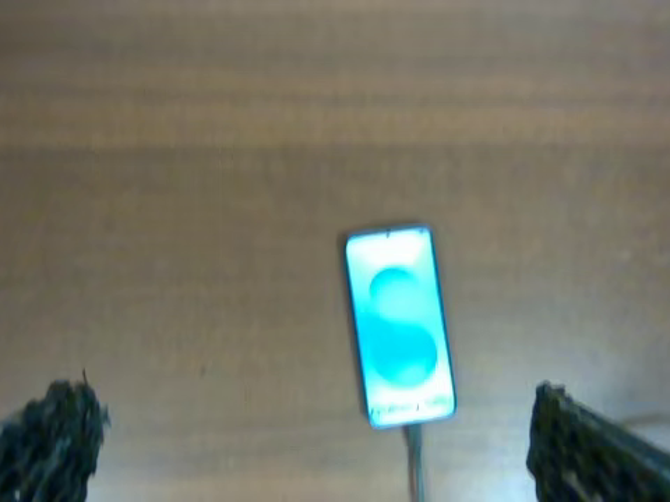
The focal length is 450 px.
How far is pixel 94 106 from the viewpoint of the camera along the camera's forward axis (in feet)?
1.218

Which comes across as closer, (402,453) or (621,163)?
(402,453)

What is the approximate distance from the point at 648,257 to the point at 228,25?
419 mm

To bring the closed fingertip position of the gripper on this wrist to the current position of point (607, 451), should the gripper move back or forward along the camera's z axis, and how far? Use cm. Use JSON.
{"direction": "back", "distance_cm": 2.0}

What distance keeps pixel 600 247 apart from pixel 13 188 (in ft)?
1.643

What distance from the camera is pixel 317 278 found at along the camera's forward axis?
1.243 ft

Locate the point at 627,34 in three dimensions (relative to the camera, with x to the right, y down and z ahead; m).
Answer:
(0.266, -0.197, 0.413)

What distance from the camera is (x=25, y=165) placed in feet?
1.195

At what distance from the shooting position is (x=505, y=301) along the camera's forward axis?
1.281ft

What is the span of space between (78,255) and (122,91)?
14.2 centimetres

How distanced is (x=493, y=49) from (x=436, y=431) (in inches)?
13.20

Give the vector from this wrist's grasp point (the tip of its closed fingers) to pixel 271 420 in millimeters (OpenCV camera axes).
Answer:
(-49, 105, 274)

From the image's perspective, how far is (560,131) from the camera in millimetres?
403

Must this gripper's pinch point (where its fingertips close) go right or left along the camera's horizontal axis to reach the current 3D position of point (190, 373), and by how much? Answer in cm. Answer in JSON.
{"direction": "left", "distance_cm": 11.5}

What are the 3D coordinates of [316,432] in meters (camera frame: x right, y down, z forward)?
(-0.016, 0.150, 0.372)

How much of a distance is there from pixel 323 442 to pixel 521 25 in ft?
1.317

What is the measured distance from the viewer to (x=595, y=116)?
407mm

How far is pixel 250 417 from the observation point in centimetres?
36.8

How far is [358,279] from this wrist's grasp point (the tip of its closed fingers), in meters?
0.278

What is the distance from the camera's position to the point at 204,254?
1.221 feet

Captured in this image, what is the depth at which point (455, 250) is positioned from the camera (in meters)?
0.390

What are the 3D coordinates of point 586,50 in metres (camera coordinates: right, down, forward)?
(0.227, -0.180, 0.409)

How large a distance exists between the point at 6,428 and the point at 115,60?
384mm

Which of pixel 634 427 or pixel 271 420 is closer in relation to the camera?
pixel 271 420
